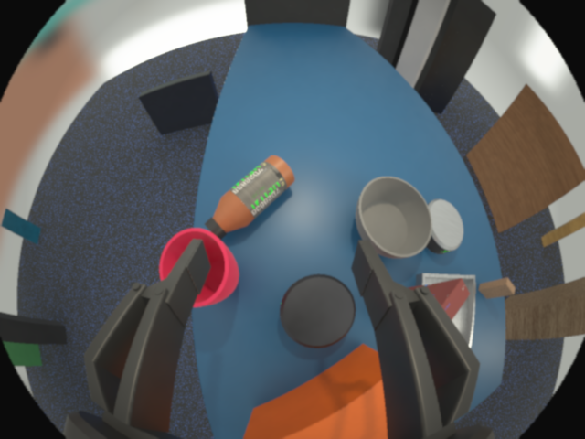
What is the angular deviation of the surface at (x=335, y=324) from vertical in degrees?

90

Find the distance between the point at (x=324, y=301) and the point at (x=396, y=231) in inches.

5.9

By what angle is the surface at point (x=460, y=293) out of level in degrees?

0

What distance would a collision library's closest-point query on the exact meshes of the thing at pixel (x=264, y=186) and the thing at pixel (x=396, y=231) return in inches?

3.5

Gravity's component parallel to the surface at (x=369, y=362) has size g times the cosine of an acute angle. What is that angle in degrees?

0

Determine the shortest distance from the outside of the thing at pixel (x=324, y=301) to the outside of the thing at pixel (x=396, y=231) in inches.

2.2

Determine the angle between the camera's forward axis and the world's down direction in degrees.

22

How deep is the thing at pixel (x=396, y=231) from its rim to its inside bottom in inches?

1.7

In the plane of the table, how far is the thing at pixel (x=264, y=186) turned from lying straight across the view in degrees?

47

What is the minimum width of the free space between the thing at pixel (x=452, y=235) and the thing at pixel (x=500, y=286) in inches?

4.3

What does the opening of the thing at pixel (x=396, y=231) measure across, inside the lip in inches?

4.2

